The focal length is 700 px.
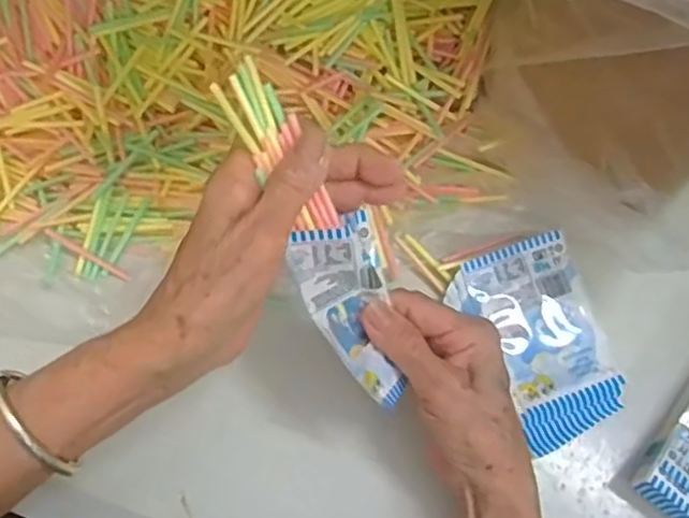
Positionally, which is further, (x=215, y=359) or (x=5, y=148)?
(x=5, y=148)

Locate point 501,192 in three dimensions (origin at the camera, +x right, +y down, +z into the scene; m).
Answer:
(0.106, -0.045, 0.474)

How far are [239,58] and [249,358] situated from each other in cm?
20.2

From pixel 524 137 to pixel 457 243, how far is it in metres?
0.083

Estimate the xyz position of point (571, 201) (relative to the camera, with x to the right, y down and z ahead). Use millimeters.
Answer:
(142, -36, 440)

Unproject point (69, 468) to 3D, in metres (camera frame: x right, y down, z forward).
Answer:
(-0.134, 0.101, 0.341)

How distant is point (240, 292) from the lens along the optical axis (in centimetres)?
30.4

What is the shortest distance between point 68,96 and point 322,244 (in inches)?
9.48

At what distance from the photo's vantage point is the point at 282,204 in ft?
1.015

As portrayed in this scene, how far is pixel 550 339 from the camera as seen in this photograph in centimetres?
44.0

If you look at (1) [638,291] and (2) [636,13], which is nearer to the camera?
(2) [636,13]

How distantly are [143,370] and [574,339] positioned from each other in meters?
0.267

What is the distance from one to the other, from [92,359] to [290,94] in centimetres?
24.3

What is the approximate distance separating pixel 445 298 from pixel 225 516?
189 millimetres

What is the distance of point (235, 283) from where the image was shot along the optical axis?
30.1 centimetres

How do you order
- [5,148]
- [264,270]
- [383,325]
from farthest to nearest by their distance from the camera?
[5,148]
[383,325]
[264,270]

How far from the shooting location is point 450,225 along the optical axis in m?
0.461

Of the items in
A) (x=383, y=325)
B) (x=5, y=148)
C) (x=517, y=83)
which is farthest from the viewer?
(x=5, y=148)

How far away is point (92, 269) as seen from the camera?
46.7 cm

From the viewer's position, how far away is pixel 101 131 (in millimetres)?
463

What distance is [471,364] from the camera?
1.190 ft

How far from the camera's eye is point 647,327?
0.448 m

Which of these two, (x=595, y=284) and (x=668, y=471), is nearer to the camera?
(x=668, y=471)
